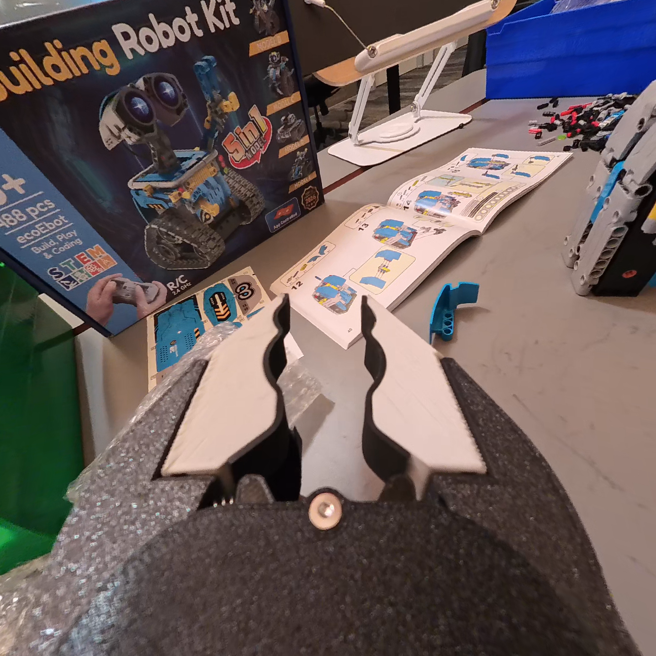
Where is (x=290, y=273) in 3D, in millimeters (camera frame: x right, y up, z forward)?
(-41, 60, 309)

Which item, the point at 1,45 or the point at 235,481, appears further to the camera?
the point at 1,45

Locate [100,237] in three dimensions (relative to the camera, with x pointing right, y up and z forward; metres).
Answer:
(-0.209, 0.084, 0.264)

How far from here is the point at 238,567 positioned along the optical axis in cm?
4.5

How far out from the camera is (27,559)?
0.150 metres

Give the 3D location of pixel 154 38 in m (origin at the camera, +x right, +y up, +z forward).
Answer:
(-0.135, 0.225, 0.220)

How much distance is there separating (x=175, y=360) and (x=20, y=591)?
163 millimetres

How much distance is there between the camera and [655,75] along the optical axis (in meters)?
0.373

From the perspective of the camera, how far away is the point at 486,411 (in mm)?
76

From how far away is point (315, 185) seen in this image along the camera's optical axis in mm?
388

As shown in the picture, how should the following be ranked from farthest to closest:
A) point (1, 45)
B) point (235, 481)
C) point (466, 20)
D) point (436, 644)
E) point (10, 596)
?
1. point (466, 20)
2. point (1, 45)
3. point (10, 596)
4. point (235, 481)
5. point (436, 644)

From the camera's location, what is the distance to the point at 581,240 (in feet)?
0.688

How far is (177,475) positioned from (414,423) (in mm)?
55

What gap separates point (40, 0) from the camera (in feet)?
7.682

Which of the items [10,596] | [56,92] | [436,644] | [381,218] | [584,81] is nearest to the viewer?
[436,644]

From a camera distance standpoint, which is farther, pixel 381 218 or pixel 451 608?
pixel 381 218

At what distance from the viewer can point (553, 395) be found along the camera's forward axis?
16.9 centimetres

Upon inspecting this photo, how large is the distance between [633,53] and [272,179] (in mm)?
510

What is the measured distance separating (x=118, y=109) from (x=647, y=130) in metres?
0.354

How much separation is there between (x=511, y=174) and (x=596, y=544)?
359 millimetres

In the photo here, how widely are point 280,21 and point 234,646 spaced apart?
15.85 inches

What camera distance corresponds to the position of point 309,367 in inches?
8.93
